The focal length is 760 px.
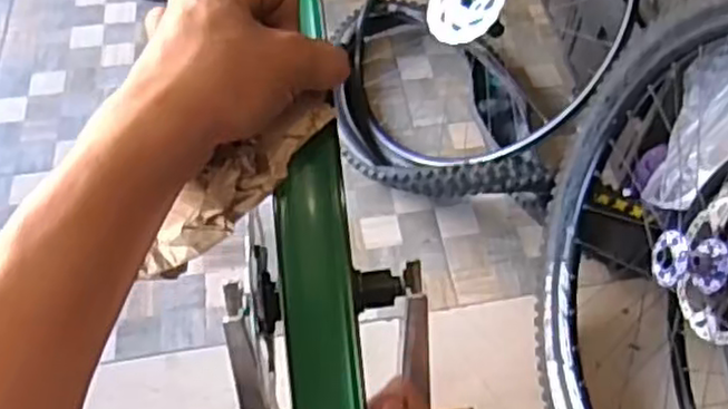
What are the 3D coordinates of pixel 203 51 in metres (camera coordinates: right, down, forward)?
(-0.066, -0.064, 0.322)

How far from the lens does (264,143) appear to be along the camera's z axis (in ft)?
1.215

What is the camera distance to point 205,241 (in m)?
0.379

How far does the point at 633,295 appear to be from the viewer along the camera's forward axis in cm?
113.7

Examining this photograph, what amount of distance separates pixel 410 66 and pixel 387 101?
0.120 m

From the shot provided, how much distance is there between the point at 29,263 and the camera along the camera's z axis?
10.87 inches

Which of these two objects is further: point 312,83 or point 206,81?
point 312,83

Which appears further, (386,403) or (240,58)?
(386,403)

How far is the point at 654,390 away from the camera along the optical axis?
109.7cm

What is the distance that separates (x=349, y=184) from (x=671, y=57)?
62.0 cm

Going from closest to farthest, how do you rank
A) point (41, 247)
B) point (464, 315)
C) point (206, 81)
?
point (41, 247) < point (206, 81) < point (464, 315)

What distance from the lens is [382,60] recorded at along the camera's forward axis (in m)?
1.594

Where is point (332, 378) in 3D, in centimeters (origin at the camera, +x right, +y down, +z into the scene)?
(-1.4, 8.1, 36.6)

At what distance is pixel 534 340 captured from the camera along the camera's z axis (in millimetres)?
1180

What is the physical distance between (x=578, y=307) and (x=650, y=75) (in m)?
0.388

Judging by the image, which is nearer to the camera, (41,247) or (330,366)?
(41,247)

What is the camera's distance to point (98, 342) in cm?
30.0

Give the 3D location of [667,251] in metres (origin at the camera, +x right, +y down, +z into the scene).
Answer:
(0.358, 0.055, 0.879)

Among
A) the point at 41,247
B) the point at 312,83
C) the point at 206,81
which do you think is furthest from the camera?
the point at 312,83

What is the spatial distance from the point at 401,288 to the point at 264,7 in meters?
0.332

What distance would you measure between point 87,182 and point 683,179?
0.925m

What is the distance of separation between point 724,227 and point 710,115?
6.86 inches

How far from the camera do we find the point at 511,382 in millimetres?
1175
